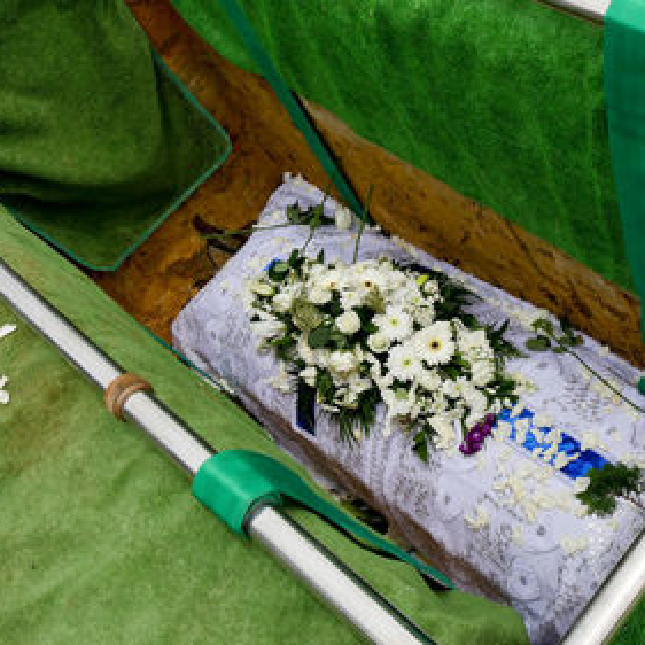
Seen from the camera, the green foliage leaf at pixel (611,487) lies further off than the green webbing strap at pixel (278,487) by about 0.65 m.
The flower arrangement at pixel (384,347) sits 2.52 m from the camera.
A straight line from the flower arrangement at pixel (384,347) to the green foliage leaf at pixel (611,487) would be 0.65 m long.
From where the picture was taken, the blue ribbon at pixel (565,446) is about 2.33 m away.
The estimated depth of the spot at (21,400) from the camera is 1.78 m.
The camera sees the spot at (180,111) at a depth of 2.96 m.
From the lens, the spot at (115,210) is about 2.94 m away.
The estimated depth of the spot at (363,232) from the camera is 2.90 m.
